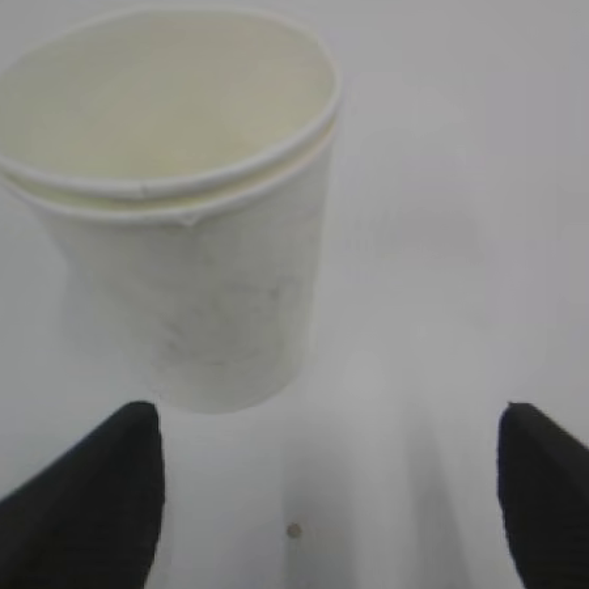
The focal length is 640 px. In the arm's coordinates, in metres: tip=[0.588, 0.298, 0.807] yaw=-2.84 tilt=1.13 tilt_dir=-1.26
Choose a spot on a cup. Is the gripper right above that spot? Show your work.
Cup: at (181, 211)
Spot straight below the gripper: (332, 555)
Offset right in the picture ≈ -0.028 m
Offset up in the picture ≈ 0.032 m
Picture right, in the arm's axes = (cos(yaw), sin(yaw)) = (cos(-2.84), sin(-2.84)) = (-0.955, -0.297)
Picture up, in the arm's axes = (-sin(yaw), cos(yaw)) = (0.297, -0.955)
Move = offset right · picture right + offset up · picture up = -0.028 · (-0.955, -0.297) + 0.032 · (0.297, -0.955) = (0.036, -0.022) m
Target = tip + move = (0.588, 0.298) + (0.036, -0.022) = (0.624, 0.276) m
Length of the move = √(0.036² + (-0.022)²) = 0.042 m
Lined up (within 0.02 m)? 0.042 ≥ 0.02, so no
